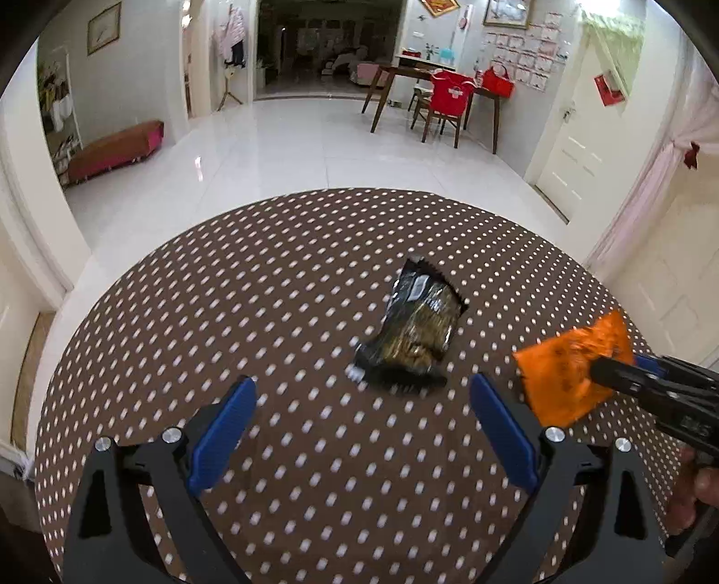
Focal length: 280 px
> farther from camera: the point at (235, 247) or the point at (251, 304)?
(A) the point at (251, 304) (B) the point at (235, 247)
B
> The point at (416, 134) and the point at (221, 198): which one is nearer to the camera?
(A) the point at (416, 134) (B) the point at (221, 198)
B
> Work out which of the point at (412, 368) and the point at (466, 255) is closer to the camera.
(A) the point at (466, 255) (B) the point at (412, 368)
B
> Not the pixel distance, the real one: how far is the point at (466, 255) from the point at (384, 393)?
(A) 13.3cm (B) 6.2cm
A
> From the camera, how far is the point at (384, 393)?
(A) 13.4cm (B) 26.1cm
A
